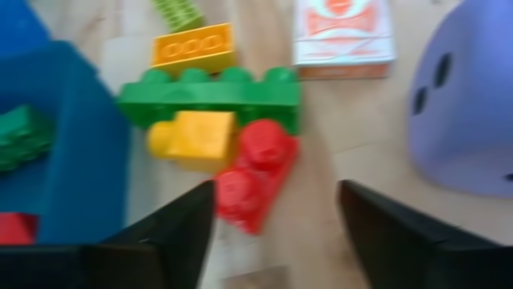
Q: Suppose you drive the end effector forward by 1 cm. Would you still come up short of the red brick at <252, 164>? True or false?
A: True
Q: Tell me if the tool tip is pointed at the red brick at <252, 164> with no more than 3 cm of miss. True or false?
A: True
